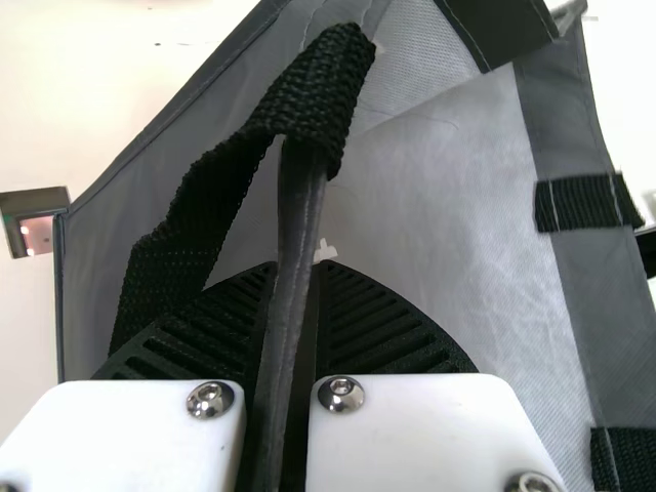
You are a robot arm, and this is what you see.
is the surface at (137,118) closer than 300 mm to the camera no
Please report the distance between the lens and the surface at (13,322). Maybe 374 mm.
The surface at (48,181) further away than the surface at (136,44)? no
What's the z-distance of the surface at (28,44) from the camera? It's about 449 mm away.
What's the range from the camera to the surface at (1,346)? 364 mm.
